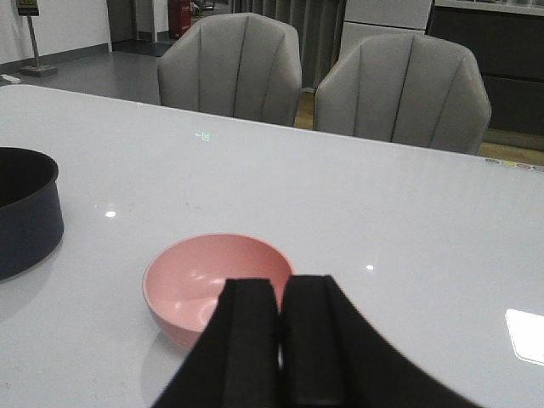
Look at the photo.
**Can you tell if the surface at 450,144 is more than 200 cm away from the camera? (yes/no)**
No.

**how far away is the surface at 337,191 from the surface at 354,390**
Around 59.3 cm.

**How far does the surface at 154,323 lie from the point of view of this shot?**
Around 39.5 cm.

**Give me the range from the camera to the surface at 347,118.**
Around 126.2 cm.

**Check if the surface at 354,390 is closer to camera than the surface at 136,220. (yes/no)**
Yes.

